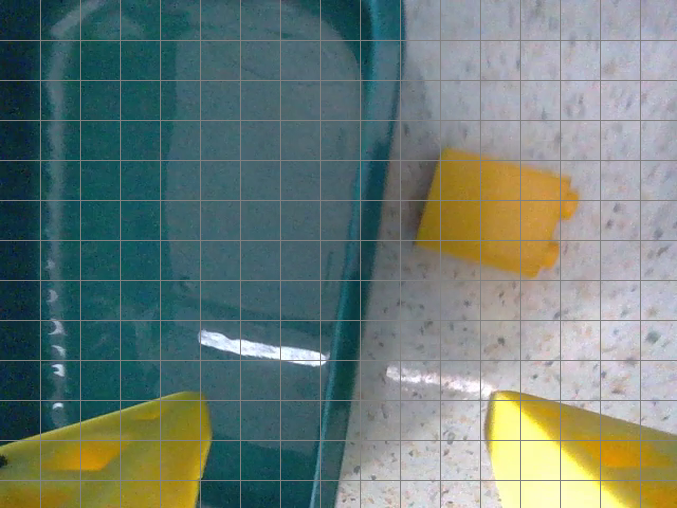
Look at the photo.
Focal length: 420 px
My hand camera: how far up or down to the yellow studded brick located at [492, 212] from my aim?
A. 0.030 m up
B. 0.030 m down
A.
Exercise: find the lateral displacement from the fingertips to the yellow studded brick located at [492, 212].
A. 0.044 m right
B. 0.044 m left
A.
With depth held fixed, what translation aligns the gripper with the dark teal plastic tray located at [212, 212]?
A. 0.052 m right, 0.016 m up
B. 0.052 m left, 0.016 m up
B.
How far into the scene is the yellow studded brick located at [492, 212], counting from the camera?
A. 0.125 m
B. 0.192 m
A.
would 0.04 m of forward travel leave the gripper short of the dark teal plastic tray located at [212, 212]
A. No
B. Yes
B.
